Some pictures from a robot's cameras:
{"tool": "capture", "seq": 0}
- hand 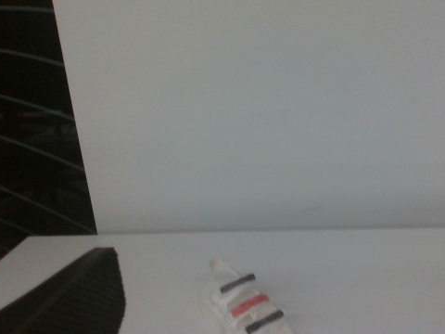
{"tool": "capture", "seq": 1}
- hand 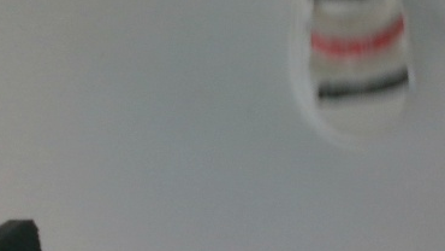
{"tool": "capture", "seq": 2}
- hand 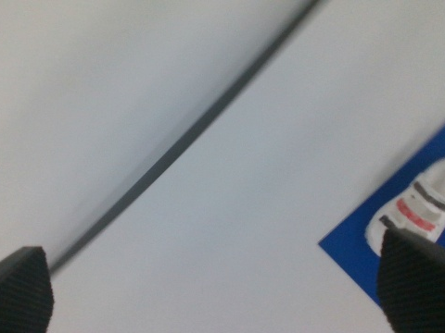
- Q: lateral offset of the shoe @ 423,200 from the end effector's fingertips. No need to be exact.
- right by 22 cm
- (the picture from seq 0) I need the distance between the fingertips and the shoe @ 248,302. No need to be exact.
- roughly 28 cm
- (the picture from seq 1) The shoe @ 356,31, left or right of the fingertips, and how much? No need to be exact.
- right by 5 cm
